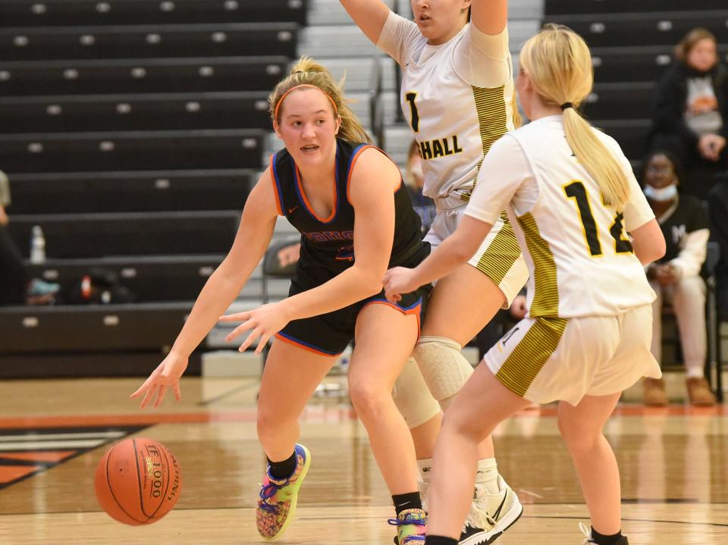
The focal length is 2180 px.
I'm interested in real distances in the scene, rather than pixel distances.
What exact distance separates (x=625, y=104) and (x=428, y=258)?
15.7m

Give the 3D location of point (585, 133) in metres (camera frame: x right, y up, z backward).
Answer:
(0.54, 0.34, -5.26)

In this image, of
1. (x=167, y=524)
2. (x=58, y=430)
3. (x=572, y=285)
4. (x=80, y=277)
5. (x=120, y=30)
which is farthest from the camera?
(x=120, y=30)

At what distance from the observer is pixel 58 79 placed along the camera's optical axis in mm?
22297

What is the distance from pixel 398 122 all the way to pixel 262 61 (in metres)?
1.69

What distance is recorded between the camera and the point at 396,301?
5355 mm

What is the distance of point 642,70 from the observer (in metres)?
21.4

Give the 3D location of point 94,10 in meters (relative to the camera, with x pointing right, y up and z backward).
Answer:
(-2.96, 2.88, -23.87)

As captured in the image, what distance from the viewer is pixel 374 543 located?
6.64 meters

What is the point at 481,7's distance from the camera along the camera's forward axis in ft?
20.2

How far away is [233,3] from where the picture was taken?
78.1 feet

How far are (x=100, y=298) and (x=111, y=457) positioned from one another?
11.2 m

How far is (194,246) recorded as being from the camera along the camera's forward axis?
1947 centimetres

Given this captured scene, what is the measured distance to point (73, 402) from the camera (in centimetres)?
1437

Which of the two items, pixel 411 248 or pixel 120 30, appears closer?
pixel 411 248

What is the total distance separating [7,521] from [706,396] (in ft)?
21.0

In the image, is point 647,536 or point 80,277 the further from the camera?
point 80,277

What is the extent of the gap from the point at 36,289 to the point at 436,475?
12938 millimetres

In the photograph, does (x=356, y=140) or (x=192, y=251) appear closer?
(x=356, y=140)

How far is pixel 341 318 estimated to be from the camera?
255 inches

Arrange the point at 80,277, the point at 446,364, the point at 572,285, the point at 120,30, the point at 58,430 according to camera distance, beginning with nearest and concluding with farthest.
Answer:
the point at 572,285
the point at 446,364
the point at 58,430
the point at 80,277
the point at 120,30

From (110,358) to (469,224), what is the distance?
12.5 m

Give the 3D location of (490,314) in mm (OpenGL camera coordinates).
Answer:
(376, -127, -6488)
